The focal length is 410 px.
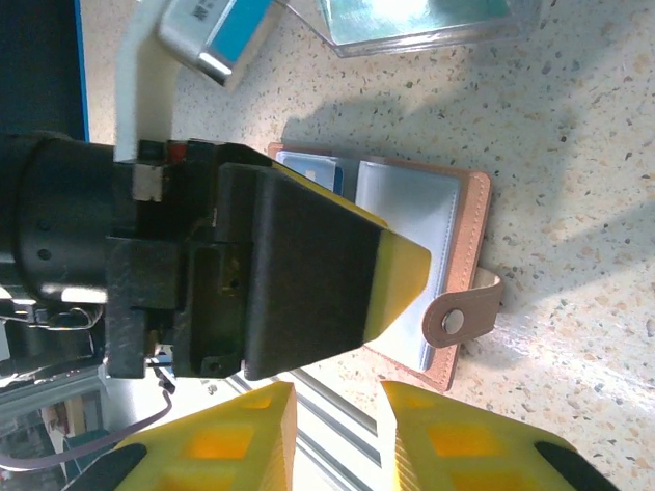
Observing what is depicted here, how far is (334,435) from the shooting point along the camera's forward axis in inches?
10.61

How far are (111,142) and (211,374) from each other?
509 mm

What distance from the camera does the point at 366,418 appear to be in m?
0.245

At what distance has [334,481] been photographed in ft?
0.900

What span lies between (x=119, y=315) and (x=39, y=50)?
25.06 inches

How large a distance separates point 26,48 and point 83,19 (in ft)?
0.294

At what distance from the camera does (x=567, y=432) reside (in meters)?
0.162

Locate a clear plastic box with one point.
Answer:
(412,24)

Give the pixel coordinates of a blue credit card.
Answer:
[308, 169]

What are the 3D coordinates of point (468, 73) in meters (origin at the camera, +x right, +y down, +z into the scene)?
(0.061, -0.074, 0.174)

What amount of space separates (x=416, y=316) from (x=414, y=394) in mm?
117

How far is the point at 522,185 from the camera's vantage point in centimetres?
16.4

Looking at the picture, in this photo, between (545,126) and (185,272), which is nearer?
(185,272)

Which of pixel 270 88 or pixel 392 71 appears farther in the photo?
pixel 270 88

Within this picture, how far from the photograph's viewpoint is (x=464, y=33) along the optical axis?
173 millimetres

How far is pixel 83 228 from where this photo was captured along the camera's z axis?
0.117 meters

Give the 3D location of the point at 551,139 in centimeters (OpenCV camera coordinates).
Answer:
(8.6, -4.0, 15.4)

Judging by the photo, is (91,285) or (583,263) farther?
(583,263)

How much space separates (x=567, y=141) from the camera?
150 mm
